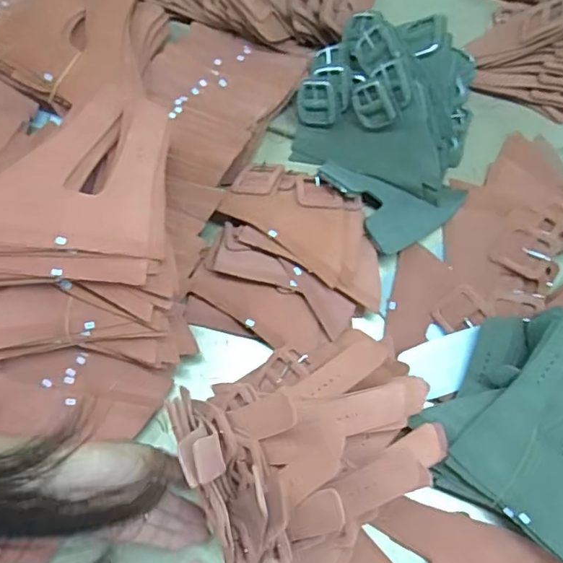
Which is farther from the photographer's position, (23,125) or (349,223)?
(23,125)

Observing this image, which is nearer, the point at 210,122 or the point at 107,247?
the point at 107,247

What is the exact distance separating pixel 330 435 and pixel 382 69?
0.361 m

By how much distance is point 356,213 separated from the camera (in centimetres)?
55.7

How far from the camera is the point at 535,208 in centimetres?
54.7

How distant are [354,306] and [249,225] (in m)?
0.132

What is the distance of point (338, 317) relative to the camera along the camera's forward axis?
0.541 metres

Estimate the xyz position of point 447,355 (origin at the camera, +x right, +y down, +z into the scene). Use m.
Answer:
(0.159, 0.071, 0.514)

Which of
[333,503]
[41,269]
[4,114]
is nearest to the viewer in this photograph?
[333,503]

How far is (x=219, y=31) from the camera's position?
0.667m

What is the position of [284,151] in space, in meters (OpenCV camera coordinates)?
(0.003, -0.149, 0.623)

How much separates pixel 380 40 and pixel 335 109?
0.080 metres

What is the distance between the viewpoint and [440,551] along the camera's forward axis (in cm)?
48.0

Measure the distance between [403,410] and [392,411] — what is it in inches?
0.39

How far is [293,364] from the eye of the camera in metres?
0.498

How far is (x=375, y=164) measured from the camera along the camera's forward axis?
23.42 inches

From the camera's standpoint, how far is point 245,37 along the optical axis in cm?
66.4

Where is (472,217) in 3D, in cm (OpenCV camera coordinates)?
(20.0, -6.7, 56.9)

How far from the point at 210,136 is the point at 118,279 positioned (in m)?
0.202

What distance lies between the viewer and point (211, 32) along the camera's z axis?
0.668 metres

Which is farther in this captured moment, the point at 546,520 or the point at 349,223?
the point at 349,223

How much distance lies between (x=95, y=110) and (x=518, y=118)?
18.09 inches

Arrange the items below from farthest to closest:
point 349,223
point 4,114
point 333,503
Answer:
1. point 4,114
2. point 349,223
3. point 333,503
